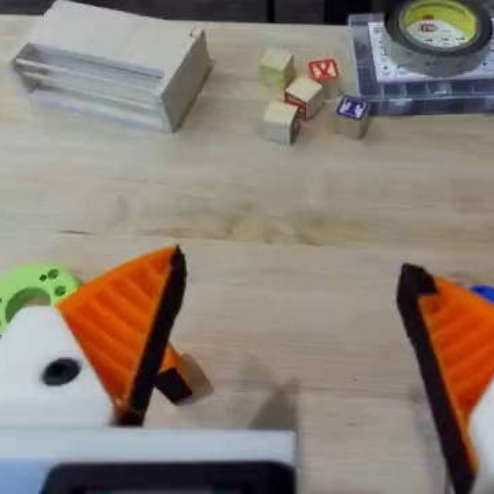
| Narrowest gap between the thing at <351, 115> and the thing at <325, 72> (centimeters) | 3 centimeters |
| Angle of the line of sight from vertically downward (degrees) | 29° |
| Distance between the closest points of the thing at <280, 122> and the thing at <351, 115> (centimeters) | 3 centimeters |
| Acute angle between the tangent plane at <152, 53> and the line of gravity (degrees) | 89° |
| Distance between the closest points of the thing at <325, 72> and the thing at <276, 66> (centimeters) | 2 centimeters |
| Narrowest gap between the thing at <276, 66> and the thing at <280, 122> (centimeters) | 5 centimeters |
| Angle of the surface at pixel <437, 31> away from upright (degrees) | 85° |
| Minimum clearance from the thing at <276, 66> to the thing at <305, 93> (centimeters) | 2 centimeters |
